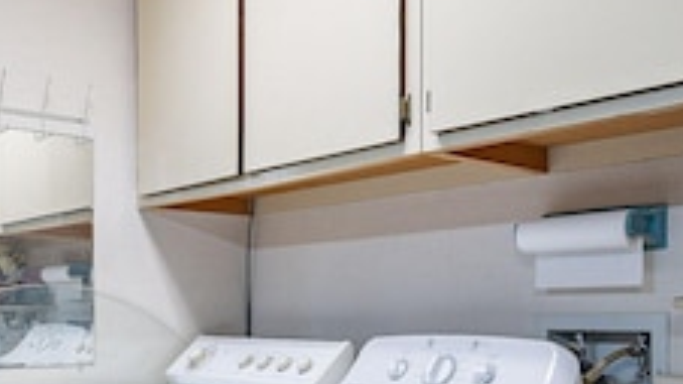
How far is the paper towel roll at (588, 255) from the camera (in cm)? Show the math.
Opposite edges: (516, 250), (641, 239)
True span ≈ 28.2 cm
Span in the image = √((641 − 516)² + (250 − 239)²) = 125 px
Focal length ≈ 880 px
Depth = focal length × true span ÷ span in the image = 880 × 28.2 ÷ 125 = 198.5 cm
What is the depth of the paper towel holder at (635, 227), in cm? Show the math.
Opposite edges: (546, 218), (668, 212)
True span ≈ 26.2 cm
Span in the image = √((668 − 546)² + (218 − 212)²) = 122 px
Depth = focal length × true span ÷ span in the image = 880 × 26.2 ÷ 122 = 189.0 cm
